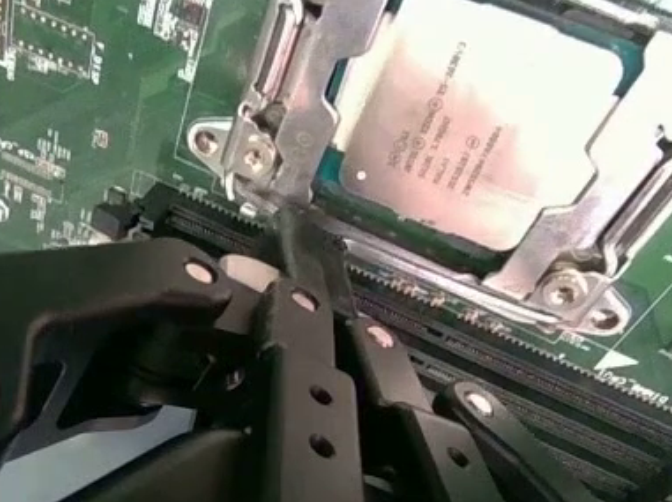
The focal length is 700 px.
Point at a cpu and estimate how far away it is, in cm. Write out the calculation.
Pixel: (478, 113)
Endpoints: (368, 75), (591, 170)
Span in the image = √((591 - 368)² + (170 - 75)²) = 242 px
True span ≈ 4.4 cm
Depth = focal length × true span / span in the image = 700 × 4.4 / 242 = 12.7 cm
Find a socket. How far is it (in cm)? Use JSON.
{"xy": [344, 62], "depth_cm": 13.0}
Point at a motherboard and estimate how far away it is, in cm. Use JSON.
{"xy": [60, 13], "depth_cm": 15.1}
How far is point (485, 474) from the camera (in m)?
0.10
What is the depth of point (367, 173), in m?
0.14
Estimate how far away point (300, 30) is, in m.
0.13
